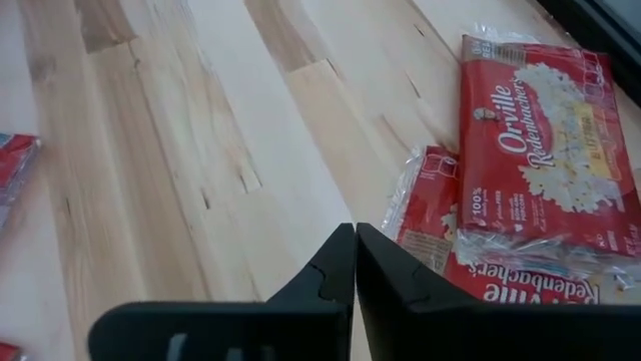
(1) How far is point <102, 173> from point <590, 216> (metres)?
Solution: 0.304 m
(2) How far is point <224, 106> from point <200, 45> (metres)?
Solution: 0.063 m
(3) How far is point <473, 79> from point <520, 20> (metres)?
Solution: 0.095 m
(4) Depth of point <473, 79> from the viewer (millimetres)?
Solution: 226 mm
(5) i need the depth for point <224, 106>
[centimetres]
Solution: 23.7 cm
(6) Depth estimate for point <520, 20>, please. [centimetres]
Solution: 26.7 cm
